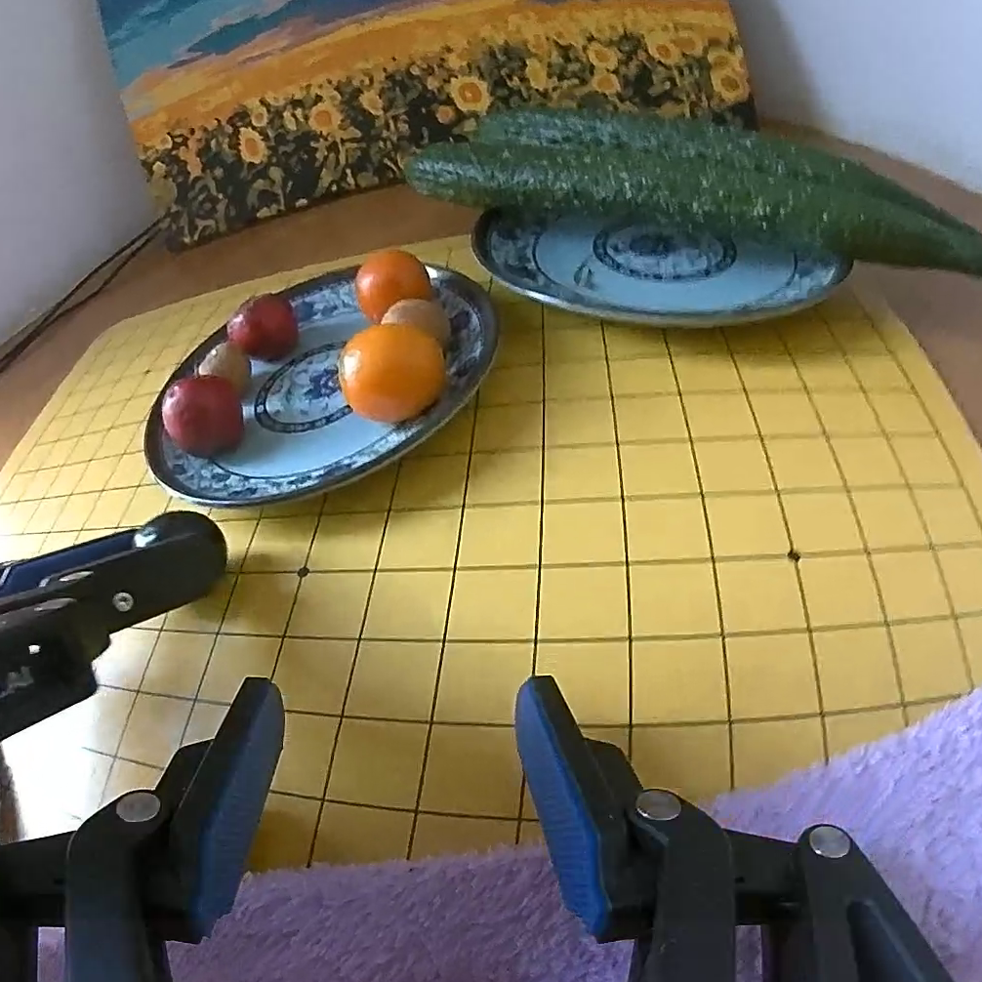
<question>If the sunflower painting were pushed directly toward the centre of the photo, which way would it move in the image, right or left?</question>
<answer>Right.</answer>
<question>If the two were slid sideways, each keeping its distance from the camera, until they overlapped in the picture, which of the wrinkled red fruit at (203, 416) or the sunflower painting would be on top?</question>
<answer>The wrinkled red fruit.</answer>
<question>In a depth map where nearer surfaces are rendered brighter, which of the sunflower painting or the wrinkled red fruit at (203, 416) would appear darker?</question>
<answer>The sunflower painting.</answer>
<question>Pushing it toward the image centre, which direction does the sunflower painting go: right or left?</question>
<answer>Right.</answer>
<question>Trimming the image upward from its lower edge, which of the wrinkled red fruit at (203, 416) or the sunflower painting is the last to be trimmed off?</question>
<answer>The sunflower painting.</answer>
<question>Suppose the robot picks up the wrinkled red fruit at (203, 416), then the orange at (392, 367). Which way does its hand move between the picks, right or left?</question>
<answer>Right.</answer>
